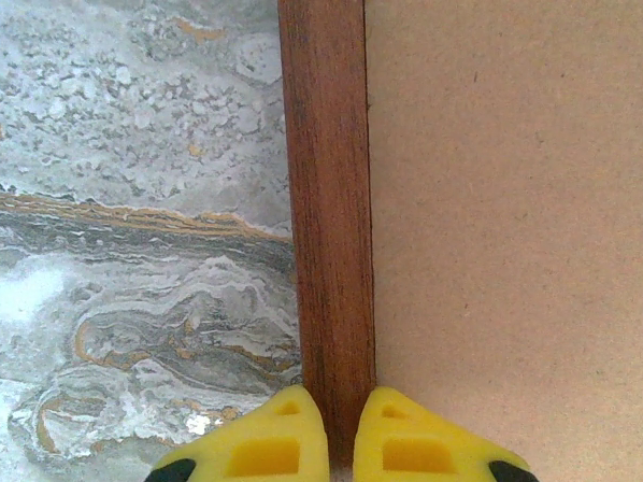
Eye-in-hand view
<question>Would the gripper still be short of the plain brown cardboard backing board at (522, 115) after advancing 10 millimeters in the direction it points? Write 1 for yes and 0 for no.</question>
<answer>1</answer>
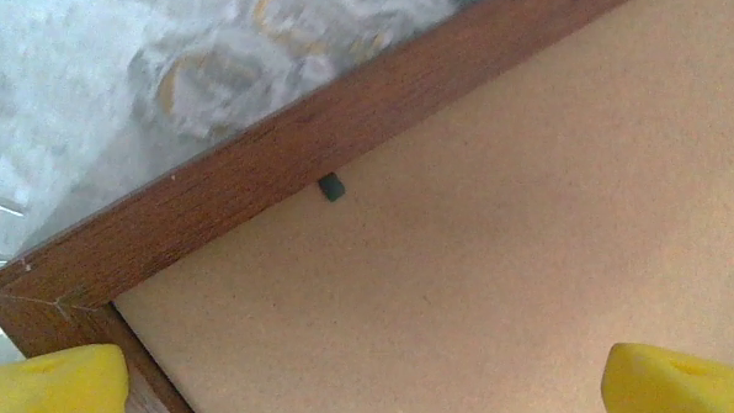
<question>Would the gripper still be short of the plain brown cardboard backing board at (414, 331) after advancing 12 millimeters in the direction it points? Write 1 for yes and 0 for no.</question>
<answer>1</answer>
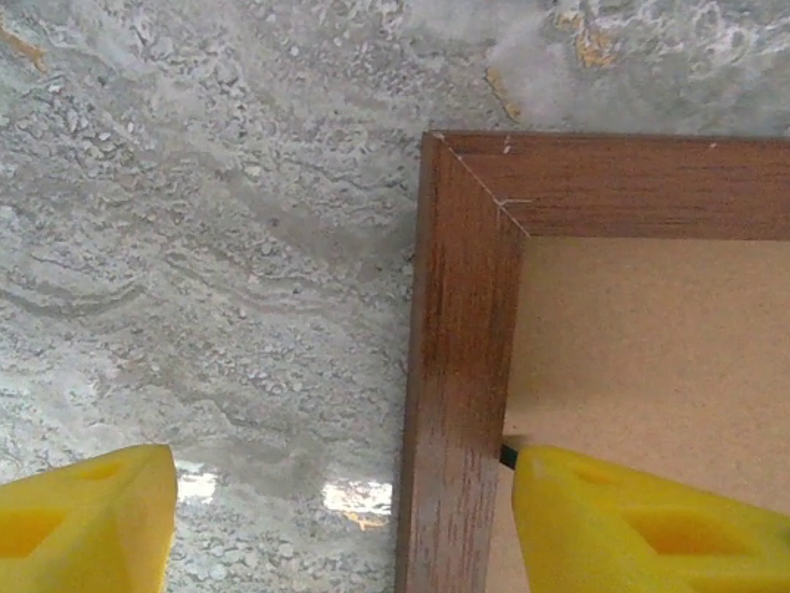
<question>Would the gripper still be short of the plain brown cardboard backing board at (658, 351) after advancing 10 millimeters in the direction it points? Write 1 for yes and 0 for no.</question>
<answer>1</answer>
